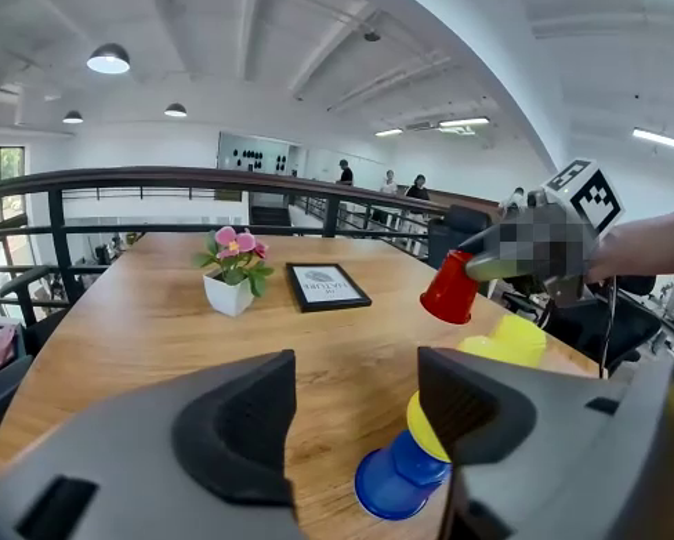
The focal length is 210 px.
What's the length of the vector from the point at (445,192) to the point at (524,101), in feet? 11.0
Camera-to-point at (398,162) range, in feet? 17.4
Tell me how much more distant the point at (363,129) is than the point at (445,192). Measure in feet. 2.5
